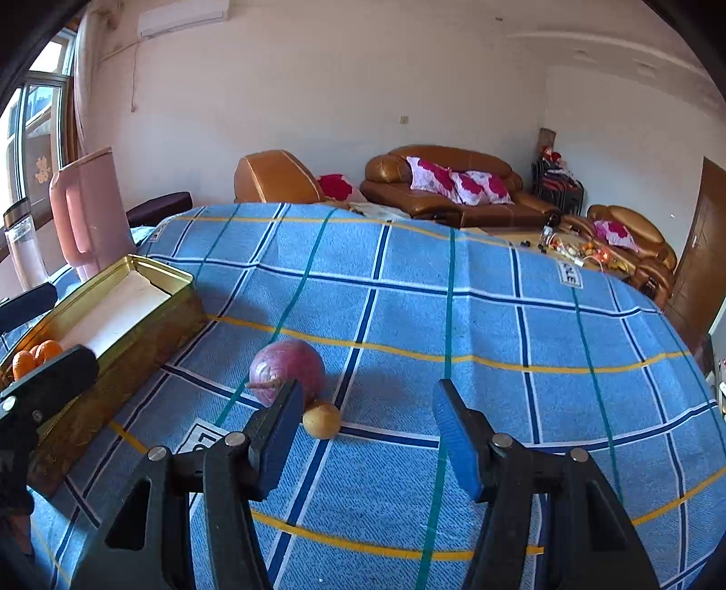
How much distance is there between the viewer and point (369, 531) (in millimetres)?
120

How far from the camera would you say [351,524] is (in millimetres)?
123

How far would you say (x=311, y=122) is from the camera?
198.0 cm

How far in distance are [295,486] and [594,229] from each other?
332.0 centimetres

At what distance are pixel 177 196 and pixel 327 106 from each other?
146.8cm

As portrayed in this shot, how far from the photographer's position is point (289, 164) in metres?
1.172

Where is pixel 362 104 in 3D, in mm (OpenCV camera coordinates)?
(-36, -1909, 2035)

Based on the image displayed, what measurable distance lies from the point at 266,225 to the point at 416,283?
0.214 metres

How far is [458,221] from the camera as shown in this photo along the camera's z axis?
2.023m

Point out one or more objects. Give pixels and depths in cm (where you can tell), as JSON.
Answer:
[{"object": "tray", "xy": [136, 327], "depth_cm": 17.2}, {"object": "purple onion", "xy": [291, 370], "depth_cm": 16.2}, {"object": "small yellow-brown fruit", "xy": [321, 420], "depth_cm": 16.2}, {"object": "glass bottle", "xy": [21, 245]}]

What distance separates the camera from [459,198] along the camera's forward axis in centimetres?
213.9

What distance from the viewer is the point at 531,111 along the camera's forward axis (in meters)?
2.619

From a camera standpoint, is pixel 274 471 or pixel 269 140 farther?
pixel 269 140

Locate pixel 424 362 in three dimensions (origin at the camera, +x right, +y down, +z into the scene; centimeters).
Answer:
(4.8, 4.2, 22.5)

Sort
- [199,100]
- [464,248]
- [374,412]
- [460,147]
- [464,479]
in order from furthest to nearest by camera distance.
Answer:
[460,147] → [199,100] → [464,248] → [374,412] → [464,479]

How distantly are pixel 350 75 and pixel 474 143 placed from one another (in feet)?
5.471

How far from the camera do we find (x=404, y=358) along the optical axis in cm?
22.7

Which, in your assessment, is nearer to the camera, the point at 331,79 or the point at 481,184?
the point at 331,79
